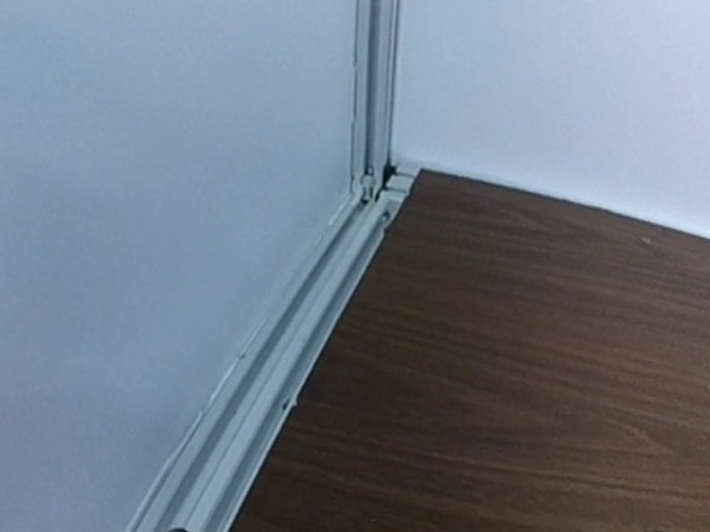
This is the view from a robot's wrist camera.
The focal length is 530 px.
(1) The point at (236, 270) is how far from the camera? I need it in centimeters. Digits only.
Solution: 29.7
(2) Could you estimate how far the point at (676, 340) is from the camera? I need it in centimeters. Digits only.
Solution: 29.4
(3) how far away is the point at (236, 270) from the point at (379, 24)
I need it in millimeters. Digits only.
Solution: 247
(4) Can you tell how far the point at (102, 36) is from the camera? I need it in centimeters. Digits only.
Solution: 16.0
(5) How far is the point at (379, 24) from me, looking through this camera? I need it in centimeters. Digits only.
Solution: 40.8
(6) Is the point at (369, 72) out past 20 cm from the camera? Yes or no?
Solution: yes
